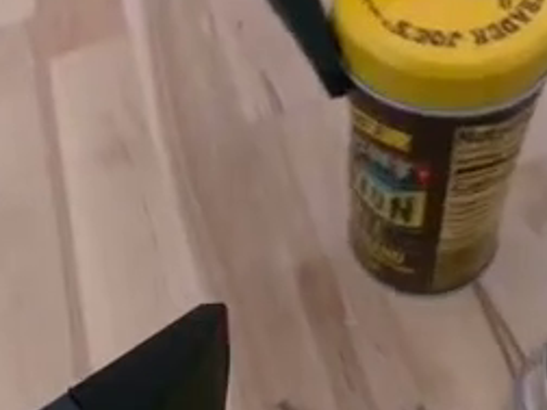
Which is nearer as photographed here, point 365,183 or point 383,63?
point 383,63

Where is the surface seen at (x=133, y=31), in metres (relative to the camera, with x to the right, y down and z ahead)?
(-0.071, -0.089, 0.370)

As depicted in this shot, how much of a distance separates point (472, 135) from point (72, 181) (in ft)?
0.75

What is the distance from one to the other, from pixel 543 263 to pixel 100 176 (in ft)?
0.65

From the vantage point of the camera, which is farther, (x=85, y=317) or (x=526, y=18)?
(x=85, y=317)

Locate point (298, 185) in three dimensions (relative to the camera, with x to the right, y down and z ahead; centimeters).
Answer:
(1.1, -0.8, 30.4)

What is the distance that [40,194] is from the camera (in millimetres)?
331

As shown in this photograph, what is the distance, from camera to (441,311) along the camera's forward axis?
0.862 ft

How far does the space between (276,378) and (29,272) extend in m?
0.12

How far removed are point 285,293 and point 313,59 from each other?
14.7 centimetres

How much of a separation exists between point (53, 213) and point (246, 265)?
3.77 inches

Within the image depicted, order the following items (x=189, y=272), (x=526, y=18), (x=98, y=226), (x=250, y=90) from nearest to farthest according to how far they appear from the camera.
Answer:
(x=526, y=18)
(x=189, y=272)
(x=98, y=226)
(x=250, y=90)

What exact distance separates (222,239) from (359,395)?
0.289 ft

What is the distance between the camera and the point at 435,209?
17.4cm

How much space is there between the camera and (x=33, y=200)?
330 millimetres

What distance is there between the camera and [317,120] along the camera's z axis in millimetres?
319

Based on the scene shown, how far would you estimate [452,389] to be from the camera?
0.25m

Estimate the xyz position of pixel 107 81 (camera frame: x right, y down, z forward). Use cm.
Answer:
(-8.1, -6.1, 35.7)

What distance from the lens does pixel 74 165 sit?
1.100ft

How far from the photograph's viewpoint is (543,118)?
29.4 centimetres

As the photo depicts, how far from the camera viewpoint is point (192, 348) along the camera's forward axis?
0.09 meters

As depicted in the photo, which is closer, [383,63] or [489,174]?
[383,63]

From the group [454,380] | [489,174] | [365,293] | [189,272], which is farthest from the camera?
[189,272]
